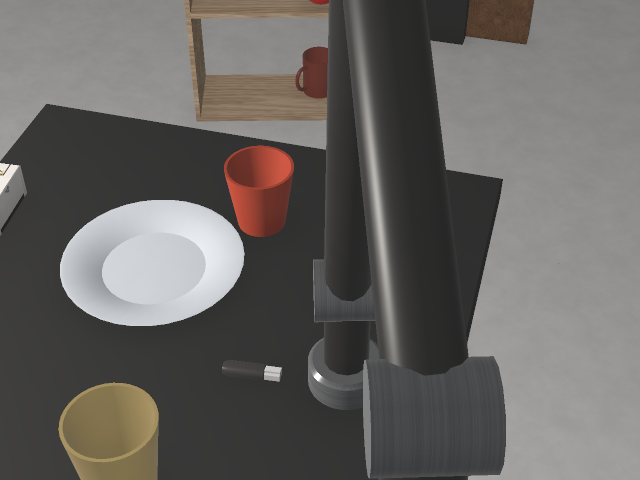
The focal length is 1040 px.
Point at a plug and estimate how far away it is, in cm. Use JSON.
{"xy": [251, 370], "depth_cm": 96.6}
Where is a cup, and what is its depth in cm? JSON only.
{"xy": [263, 202], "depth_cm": 107.6}
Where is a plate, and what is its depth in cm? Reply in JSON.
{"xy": [152, 262], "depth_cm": 108.5}
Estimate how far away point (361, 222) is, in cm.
76.2
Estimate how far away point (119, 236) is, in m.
1.110
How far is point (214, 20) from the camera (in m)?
3.038
